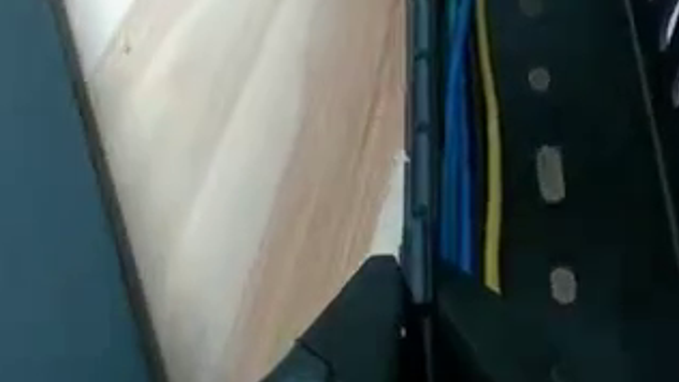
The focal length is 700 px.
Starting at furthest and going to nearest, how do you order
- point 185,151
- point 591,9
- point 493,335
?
point 185,151 → point 591,9 → point 493,335

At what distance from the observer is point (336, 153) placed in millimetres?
179

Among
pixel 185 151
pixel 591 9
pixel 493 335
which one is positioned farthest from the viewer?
pixel 185 151

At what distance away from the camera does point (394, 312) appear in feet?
0.277

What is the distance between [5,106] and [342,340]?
15.9 cm

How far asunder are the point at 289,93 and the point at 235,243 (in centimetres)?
4.4

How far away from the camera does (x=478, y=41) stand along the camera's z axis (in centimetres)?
16.1

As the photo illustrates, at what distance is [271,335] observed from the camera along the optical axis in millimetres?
163

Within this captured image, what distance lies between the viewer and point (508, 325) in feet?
0.265

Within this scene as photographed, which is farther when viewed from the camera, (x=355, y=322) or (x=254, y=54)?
(x=254, y=54)

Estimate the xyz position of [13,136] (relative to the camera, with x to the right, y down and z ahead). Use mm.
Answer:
(-90, -15, 192)

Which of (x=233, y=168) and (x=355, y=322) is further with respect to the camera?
(x=233, y=168)

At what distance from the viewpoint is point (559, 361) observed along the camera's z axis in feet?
0.234

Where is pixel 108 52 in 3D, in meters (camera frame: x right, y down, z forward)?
(-0.068, -0.041, 0.204)

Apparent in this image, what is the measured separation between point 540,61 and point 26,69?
14.3cm

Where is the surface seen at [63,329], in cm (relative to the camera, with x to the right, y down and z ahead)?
(-6.6, 3.3, 16.7)

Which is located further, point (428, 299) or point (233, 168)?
point (233, 168)

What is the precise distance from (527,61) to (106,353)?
11.9 centimetres

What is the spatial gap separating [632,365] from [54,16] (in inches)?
7.18

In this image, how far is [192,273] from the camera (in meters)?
0.172

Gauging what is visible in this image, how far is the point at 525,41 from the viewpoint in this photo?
16.1 centimetres

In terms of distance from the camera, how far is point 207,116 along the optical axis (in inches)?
7.46

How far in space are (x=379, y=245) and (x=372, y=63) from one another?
5.2 cm
